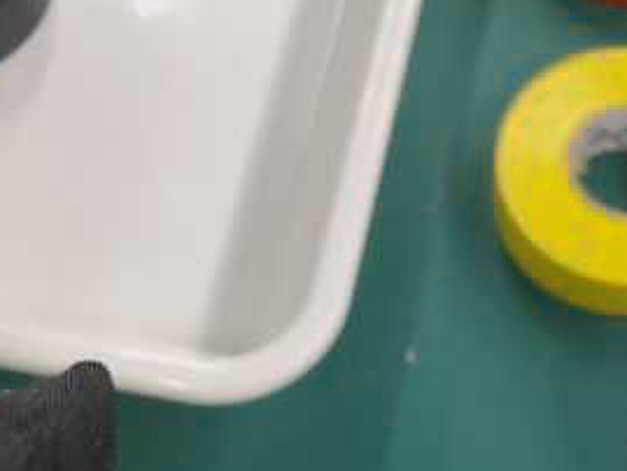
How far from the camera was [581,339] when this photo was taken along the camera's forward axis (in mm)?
389

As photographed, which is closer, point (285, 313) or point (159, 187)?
point (285, 313)

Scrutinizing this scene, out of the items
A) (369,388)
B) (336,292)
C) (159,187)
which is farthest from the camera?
(159,187)

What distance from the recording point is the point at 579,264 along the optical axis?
1.249ft

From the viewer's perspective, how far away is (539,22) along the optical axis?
44.0cm

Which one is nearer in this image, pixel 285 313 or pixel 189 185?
pixel 285 313

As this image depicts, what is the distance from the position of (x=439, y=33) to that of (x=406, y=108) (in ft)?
0.091

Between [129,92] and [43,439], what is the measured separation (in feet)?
0.971

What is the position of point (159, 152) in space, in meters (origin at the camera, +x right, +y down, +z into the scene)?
(-0.043, -0.023, 0.420)

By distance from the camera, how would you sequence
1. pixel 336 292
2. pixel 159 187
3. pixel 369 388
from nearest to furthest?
pixel 336 292
pixel 369 388
pixel 159 187

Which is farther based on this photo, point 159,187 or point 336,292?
point 159,187

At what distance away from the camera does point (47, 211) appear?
41.1cm

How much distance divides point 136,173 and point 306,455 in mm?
96

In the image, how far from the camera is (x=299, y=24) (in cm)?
44.0

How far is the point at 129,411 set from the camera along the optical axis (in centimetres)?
38.4

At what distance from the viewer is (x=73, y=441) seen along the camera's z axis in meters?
0.151

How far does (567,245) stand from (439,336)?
4.1 cm

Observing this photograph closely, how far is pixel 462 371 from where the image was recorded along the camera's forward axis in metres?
0.386

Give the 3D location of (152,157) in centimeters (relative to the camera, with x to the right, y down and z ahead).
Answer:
(-4.5, -2.2, 41.9)

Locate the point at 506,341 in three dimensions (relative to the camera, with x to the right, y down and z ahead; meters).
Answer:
(0.051, 0.028, 0.389)

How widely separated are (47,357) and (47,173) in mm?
85

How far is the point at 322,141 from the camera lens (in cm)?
40.4

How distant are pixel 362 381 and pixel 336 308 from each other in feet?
0.135
